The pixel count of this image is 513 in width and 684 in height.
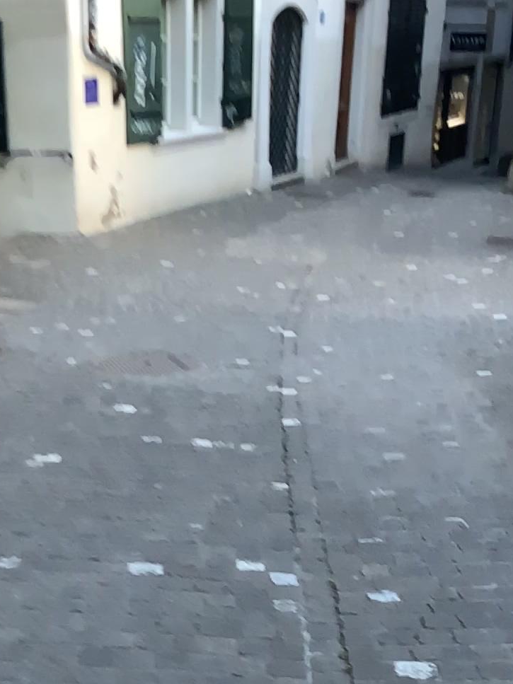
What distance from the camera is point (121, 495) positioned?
4186mm

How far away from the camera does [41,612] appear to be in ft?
10.1

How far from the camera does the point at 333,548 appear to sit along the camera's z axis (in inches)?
147

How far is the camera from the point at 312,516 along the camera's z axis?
13.3 ft

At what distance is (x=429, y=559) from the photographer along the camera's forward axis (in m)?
3.62

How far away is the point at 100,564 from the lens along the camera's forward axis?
11.4ft
